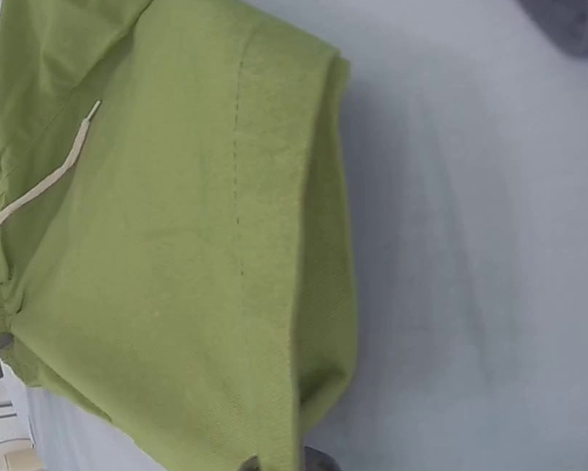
What's the camera's distance to pixel (x=474, y=394)? No need to be exact.
Answer:
~3 in
What's the camera's distance to pixel (x=388, y=180)? No need to be exact.
Answer:
~4 in
What's the camera's distance to pixel (x=377, y=61)? No need to be exact.
Answer:
~4 in
What's the camera's distance to pixel (x=429, y=273)? No need to be exact.
Answer:
~3 in
What's the camera's distance to pixel (x=65, y=414)? No need to be exact.
Answer:
~11 in
What's the camera's distance to pixel (x=71, y=7)? No need to be exact.
Answer:
~7 in
Would pixel (x=546, y=247) be more than 1.3 in from the camera in this shot?
Answer:
yep
